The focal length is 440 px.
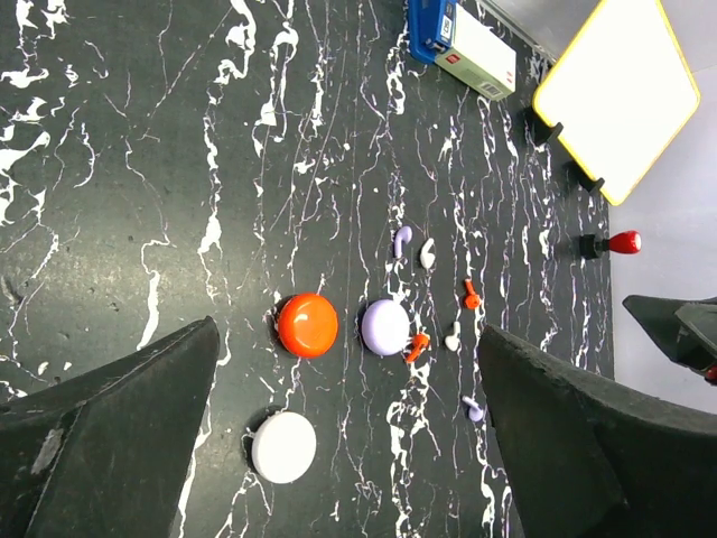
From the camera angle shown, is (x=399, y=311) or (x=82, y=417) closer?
(x=82, y=417)

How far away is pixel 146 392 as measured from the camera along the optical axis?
98 millimetres

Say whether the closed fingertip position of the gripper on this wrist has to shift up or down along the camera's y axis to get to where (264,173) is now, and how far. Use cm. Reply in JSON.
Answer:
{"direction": "up", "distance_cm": 9.6}

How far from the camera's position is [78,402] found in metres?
0.079

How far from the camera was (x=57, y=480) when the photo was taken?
6.9cm

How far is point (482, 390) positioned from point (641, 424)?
18.13 inches

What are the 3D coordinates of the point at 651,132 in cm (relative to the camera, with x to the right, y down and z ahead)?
(47.4, -21.9, 68.3)

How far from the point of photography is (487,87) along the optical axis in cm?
52.2

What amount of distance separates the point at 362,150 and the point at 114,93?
20.9 cm

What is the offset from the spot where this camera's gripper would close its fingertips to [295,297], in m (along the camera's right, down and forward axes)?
(-0.040, 0.001, 0.187)

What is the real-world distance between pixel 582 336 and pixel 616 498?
681 mm

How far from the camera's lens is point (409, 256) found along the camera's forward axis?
0.438 metres

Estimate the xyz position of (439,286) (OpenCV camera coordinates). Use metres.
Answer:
(0.094, 0.015, 0.465)

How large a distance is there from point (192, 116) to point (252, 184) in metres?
0.063

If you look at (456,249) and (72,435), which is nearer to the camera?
(72,435)

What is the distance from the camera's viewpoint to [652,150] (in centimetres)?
70.3

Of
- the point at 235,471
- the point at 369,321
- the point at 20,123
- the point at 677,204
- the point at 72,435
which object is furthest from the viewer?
the point at 677,204

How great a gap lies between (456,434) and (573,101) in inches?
18.39

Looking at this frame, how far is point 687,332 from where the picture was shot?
42.2 centimetres

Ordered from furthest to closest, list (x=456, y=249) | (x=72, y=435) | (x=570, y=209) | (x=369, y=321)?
(x=570, y=209), (x=456, y=249), (x=369, y=321), (x=72, y=435)

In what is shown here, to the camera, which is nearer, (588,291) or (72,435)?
(72,435)

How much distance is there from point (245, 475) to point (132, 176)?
219 mm

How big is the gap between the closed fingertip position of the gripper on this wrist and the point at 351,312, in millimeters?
237

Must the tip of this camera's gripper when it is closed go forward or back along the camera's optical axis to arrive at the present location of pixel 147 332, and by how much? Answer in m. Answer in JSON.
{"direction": "forward", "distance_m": 0.129}

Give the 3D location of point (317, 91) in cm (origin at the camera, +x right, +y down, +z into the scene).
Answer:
(-2.8, -15.7, 38.0)

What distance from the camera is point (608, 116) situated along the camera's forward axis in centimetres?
63.4

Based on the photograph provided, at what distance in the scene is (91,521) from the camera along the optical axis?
0.079 metres
